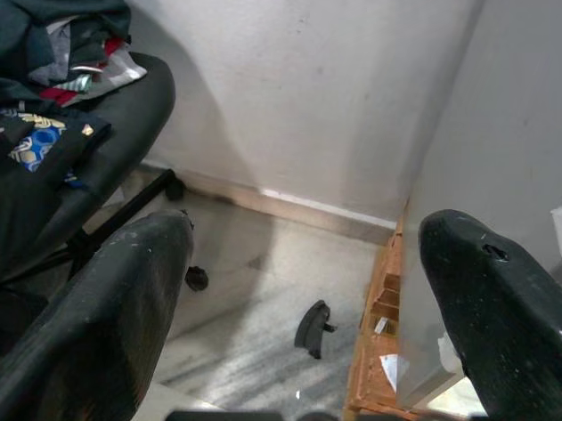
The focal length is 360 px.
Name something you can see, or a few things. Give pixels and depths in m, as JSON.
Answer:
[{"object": "floor", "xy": [256, 344], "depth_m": 0.792}]

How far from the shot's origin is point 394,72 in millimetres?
601

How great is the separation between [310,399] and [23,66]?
0.734 metres

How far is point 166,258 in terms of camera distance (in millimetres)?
81

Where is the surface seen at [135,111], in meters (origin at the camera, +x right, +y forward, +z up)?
(-0.224, 0.559, 0.152)

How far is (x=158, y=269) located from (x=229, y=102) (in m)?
0.737

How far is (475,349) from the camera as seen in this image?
0.078 metres

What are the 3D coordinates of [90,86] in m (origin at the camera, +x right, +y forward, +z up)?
(-0.287, 0.545, 0.186)

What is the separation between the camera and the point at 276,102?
73.0 centimetres

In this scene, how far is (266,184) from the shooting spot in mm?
917

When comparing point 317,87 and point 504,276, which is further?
point 317,87

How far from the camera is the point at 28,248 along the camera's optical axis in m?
0.434

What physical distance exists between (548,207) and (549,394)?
190 mm

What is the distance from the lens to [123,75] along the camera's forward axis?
57.4 cm

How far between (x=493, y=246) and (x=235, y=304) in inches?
32.11

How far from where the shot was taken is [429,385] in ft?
1.329

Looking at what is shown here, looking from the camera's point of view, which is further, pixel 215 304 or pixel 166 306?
pixel 215 304

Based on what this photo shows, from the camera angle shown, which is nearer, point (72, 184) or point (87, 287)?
point (87, 287)
